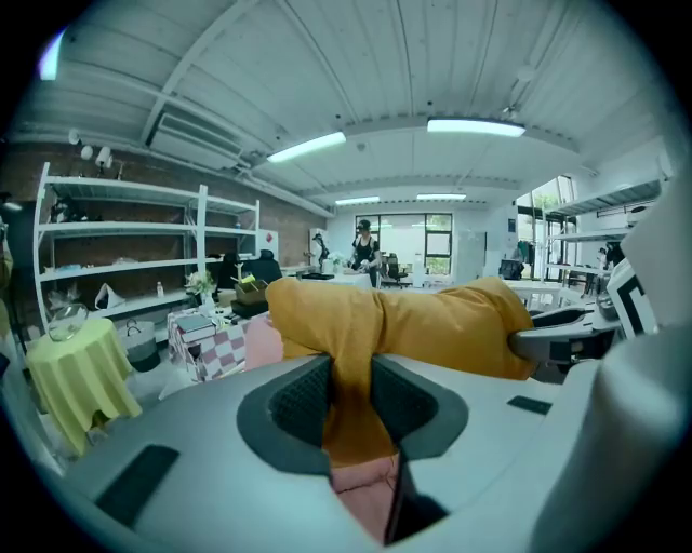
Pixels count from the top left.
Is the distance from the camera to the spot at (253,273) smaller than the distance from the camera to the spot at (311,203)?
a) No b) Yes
b) Yes
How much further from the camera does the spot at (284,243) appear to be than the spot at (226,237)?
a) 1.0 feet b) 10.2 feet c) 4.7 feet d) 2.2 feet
c) 4.7 feet
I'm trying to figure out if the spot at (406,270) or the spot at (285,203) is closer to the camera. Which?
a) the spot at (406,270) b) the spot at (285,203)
b) the spot at (285,203)
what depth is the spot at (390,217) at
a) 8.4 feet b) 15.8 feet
b) 15.8 feet
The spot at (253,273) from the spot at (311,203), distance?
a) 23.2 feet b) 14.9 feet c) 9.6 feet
c) 9.6 feet
